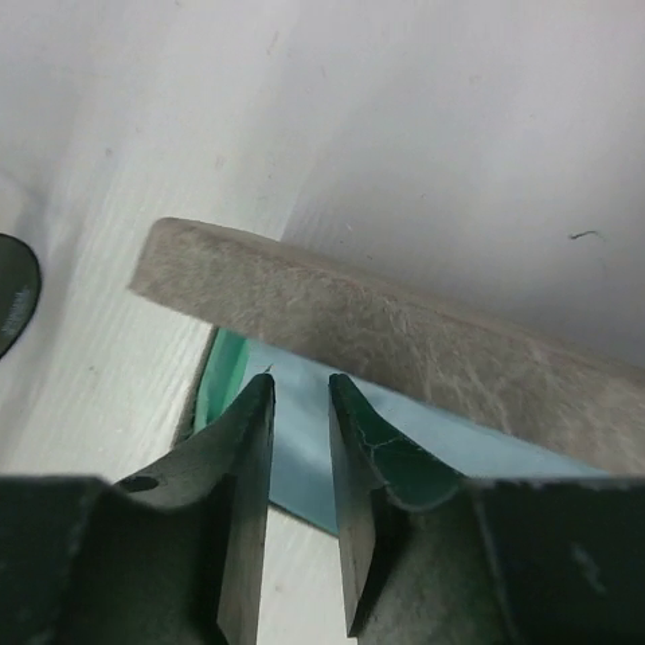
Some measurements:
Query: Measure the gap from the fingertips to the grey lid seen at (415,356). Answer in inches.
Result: around 2.4 inches
